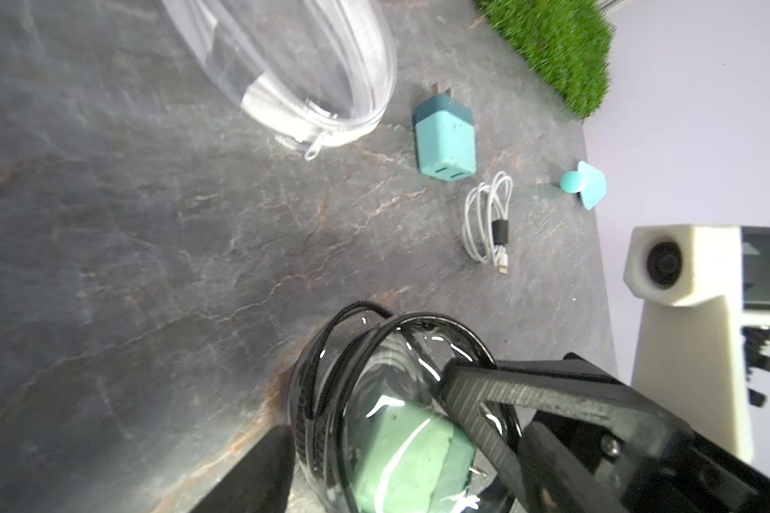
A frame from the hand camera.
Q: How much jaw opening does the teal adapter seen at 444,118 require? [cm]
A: 4.4
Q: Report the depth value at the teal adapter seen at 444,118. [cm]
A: 20.2
